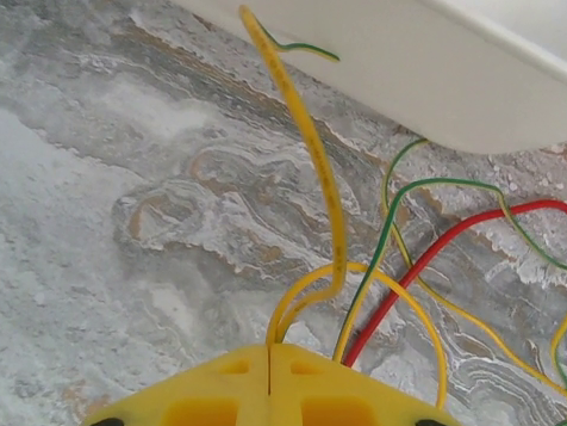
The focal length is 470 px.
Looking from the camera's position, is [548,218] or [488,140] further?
[548,218]

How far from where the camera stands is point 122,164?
0.149 metres

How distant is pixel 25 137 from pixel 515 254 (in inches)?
6.95

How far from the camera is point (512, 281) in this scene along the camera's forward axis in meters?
0.177

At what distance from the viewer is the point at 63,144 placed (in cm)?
14.5

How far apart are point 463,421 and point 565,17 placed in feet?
0.522

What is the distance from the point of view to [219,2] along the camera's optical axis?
132mm

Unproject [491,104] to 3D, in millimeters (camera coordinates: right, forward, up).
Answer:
(54, 122, 28)

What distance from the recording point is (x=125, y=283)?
0.477 feet

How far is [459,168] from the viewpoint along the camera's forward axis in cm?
17.7

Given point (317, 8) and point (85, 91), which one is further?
point (85, 91)

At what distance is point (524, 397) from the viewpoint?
174mm

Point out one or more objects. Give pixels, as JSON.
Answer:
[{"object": "yellow strand", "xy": [317, 148]}]

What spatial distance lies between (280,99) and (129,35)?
56mm

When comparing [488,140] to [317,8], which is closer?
[317,8]

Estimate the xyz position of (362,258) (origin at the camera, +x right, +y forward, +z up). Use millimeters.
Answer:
(27, 165, -16)

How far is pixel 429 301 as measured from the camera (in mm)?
169

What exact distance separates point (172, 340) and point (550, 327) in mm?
139
